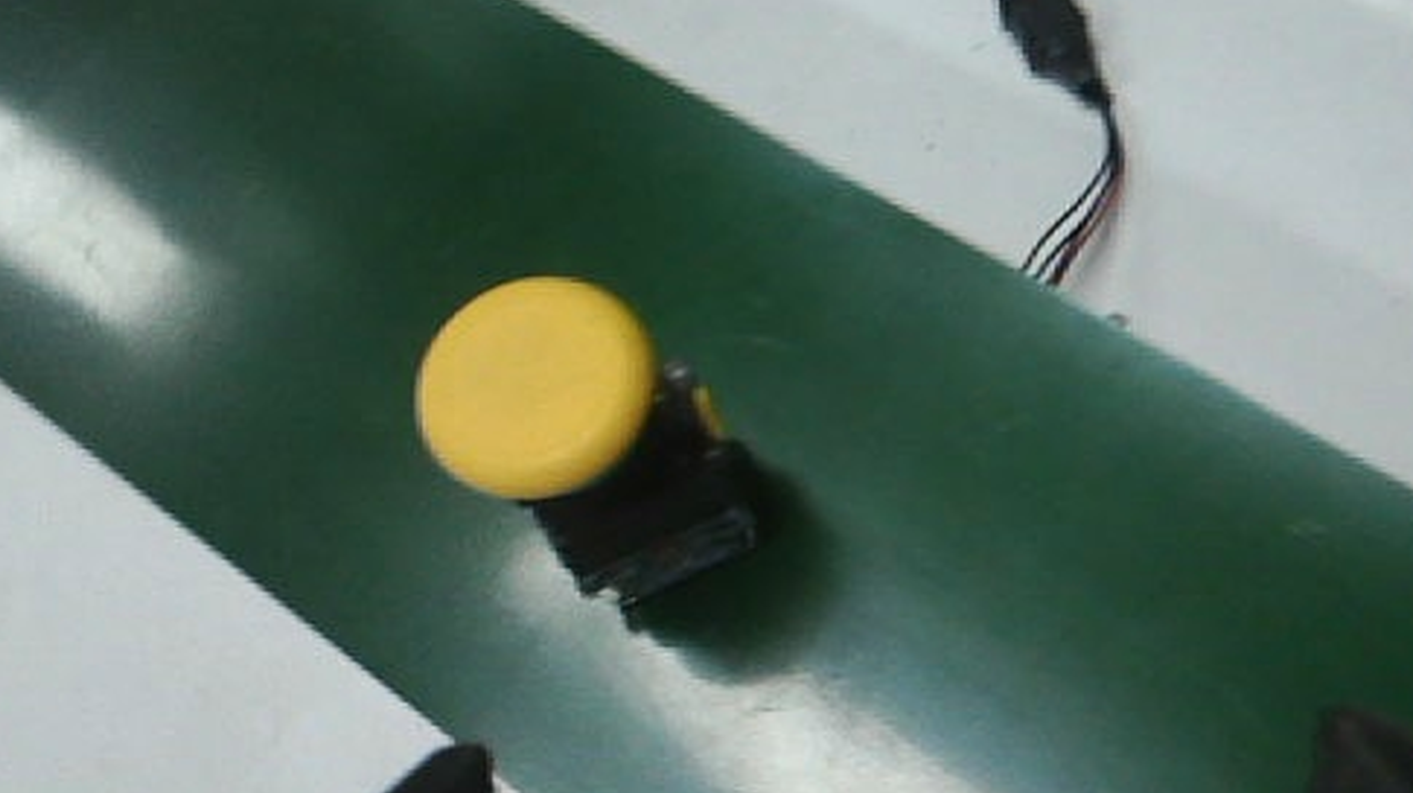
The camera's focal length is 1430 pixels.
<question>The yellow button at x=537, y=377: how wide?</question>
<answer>Something like 0.034 m.</answer>
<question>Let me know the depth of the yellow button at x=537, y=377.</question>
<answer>I'd say 0.204 m.</answer>
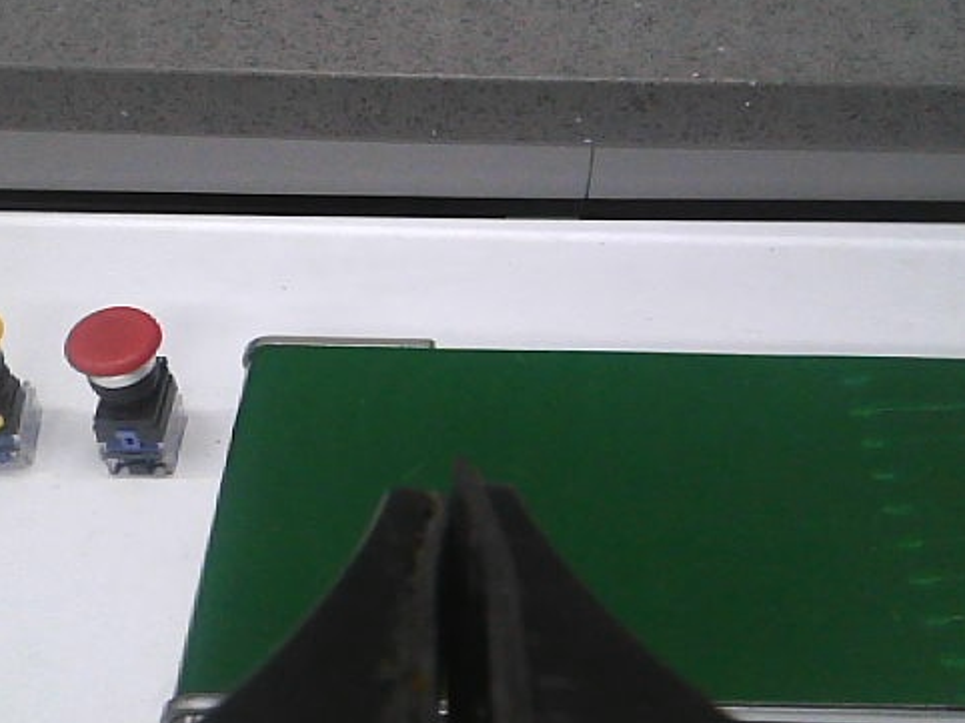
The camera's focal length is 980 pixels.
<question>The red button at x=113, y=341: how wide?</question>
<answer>Something like 0.037 m.</answer>
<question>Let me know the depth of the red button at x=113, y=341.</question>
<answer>I'd say 0.406 m.</answer>
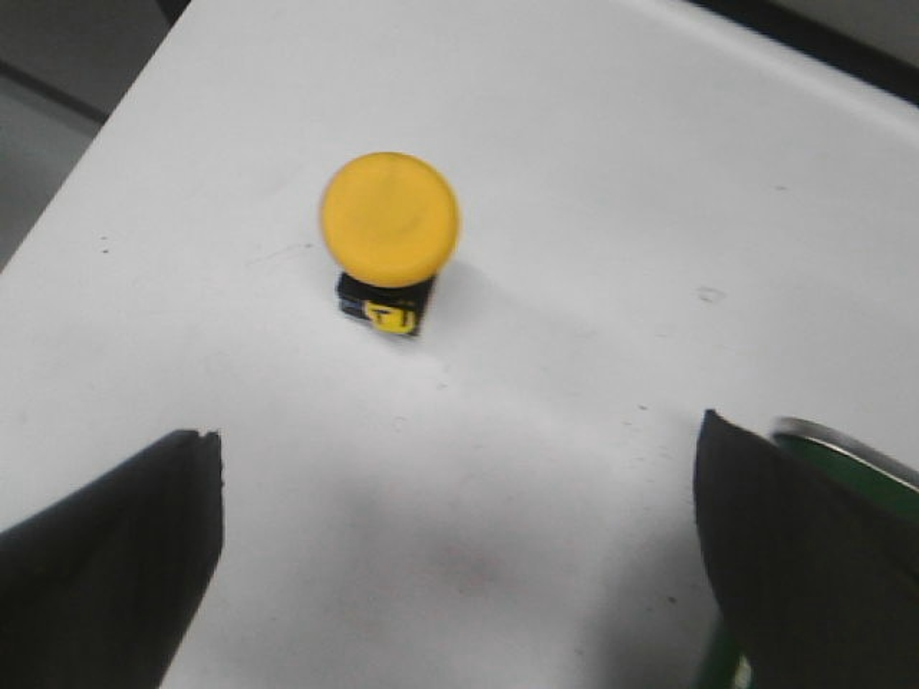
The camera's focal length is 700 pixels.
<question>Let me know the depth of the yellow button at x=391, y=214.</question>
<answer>I'd say 0.189 m.</answer>
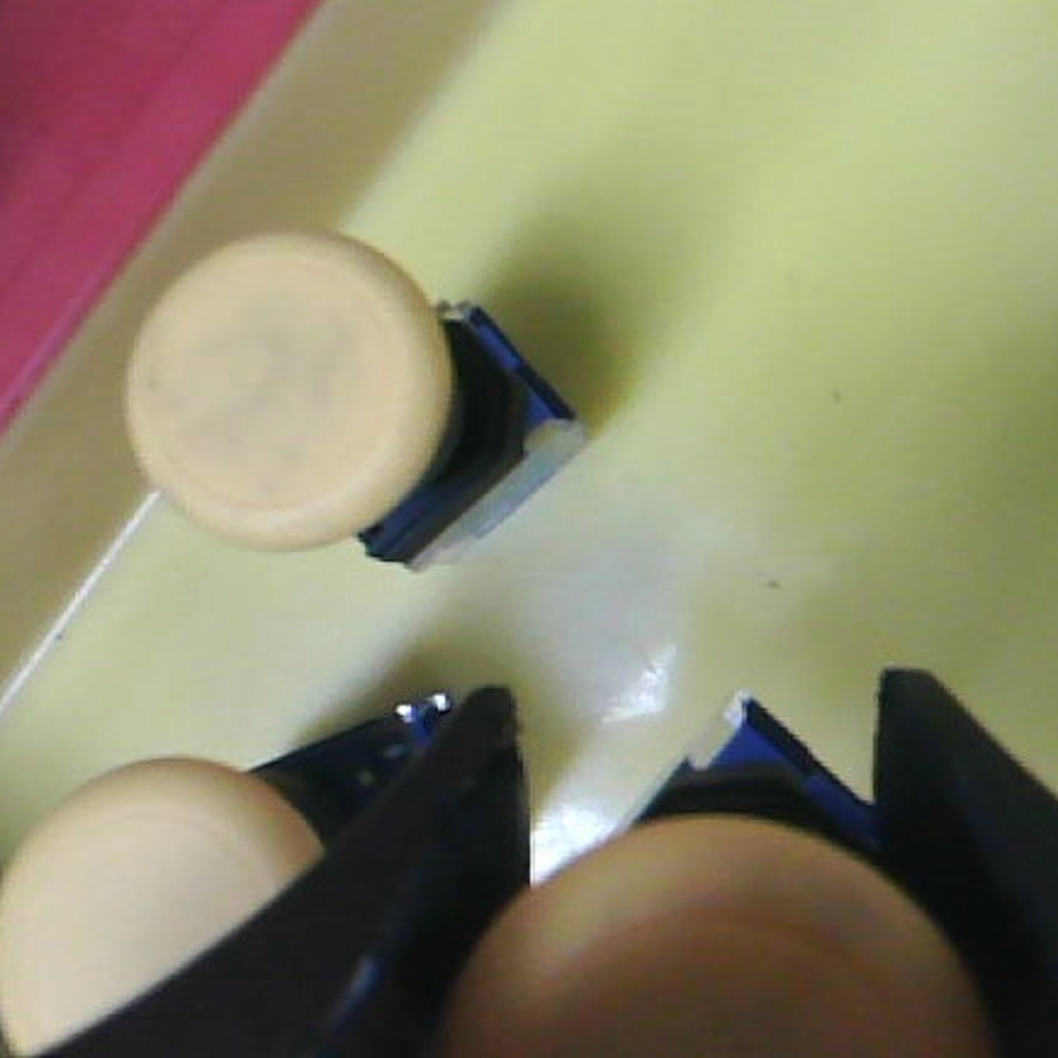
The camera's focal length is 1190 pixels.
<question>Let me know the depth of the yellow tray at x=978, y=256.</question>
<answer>I'd say 0.211 m.</answer>
